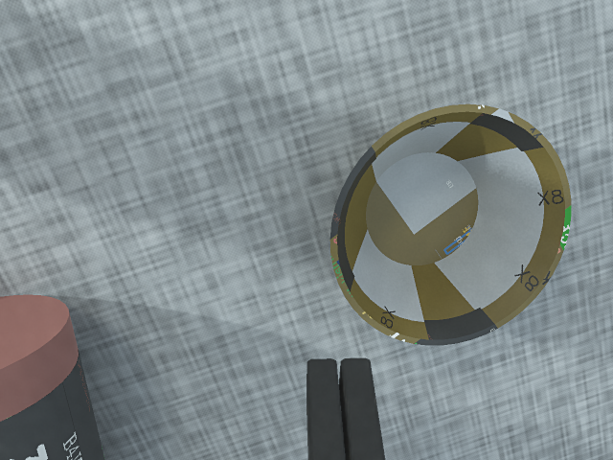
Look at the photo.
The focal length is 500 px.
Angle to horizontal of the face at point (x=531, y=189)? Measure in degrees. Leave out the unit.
59
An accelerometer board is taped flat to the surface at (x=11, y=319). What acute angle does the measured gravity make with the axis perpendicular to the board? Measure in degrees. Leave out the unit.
90
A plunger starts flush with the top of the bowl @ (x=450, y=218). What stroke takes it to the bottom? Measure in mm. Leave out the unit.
28
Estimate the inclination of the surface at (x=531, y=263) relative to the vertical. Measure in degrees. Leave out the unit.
30
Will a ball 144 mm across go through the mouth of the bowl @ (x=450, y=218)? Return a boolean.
false
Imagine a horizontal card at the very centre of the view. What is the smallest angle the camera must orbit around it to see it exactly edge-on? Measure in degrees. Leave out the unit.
70
